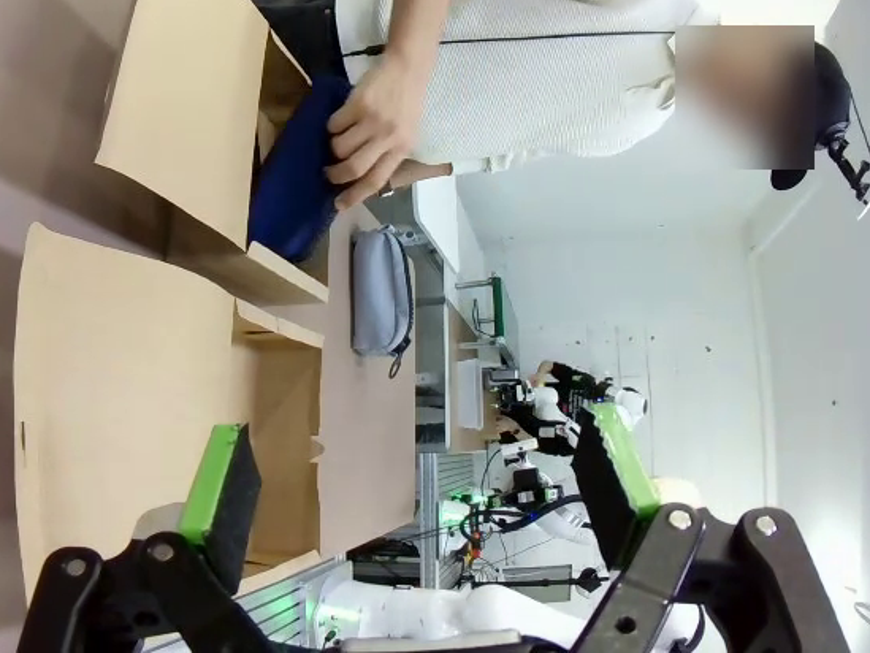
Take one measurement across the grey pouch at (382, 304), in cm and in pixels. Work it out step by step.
Physical size ≈ 22.1 cm
Edges: (382, 227), (382, 355)
Size in the image = 355 − 227 = 128 px
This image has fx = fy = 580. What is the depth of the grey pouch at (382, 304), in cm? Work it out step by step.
Depth = focal length × physical size / size in the image = 580 × 22.1 / 128 = 100.1 cm
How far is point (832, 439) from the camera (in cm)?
253.8
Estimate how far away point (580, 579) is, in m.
1.990
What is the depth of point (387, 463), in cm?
104.4
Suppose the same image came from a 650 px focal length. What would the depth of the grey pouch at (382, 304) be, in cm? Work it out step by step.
Depth = focal length × physical size / size in the image = 650 × 22.1 / 128 = 112.2 cm
